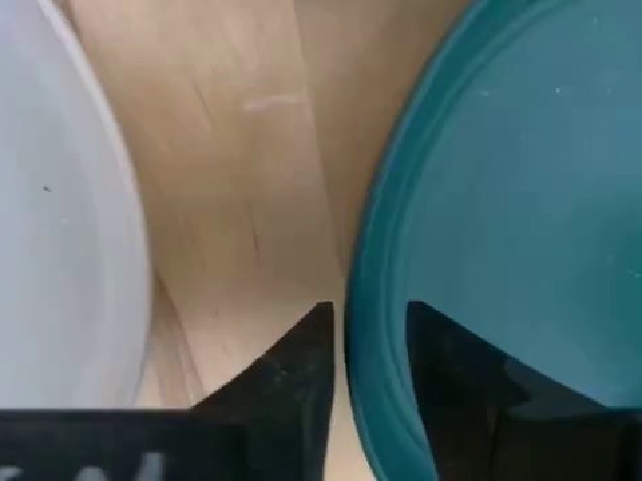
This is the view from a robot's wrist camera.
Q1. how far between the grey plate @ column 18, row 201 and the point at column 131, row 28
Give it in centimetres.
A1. Around 4.6cm

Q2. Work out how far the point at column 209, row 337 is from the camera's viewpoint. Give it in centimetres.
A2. Around 12.0cm

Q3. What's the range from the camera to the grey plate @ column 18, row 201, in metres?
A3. Around 0.098m

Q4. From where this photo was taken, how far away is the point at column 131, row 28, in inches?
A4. Around 3.8in

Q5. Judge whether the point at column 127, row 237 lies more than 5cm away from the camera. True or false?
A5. True

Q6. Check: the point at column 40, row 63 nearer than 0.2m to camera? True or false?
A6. True

